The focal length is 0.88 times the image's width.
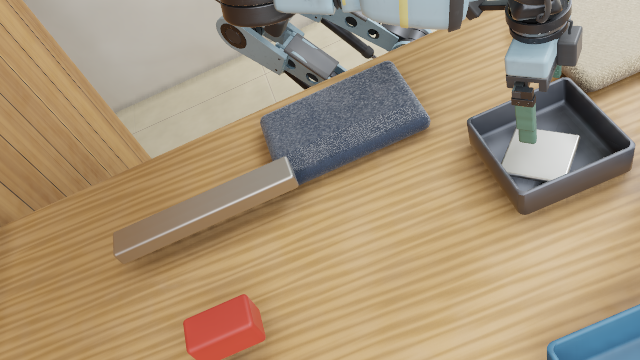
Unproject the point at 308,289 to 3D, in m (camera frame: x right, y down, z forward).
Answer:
(-0.016, 0.151, 0.779)

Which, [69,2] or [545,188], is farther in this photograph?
[69,2]

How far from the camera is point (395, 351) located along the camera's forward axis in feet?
2.252

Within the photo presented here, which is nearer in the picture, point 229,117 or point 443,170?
point 443,170

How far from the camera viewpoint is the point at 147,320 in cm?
83.0

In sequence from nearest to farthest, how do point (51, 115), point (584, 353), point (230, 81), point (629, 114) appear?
point (584, 353)
point (629, 114)
point (51, 115)
point (230, 81)

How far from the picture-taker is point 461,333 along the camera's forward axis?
2.216ft

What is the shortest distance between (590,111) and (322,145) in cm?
39.2

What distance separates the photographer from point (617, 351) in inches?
23.84

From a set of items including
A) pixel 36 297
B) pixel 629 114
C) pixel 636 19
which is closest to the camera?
pixel 629 114

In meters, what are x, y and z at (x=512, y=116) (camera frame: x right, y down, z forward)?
(0.285, -0.094, 0.833)

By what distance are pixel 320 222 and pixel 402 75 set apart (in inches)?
12.70

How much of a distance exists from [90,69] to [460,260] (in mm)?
2029

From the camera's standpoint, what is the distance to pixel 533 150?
2.595 feet

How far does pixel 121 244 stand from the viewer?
0.858 meters

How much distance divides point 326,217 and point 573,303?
13.96 inches

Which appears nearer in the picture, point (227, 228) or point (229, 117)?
point (227, 228)

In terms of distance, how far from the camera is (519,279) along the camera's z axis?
2.281 feet

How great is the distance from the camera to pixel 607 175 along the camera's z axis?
2.392 ft

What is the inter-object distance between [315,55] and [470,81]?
1.688 feet

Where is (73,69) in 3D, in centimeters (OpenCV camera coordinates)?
(-77.8, -34.9, 177.6)

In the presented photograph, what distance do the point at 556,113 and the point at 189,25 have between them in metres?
1.808

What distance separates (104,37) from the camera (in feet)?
7.370
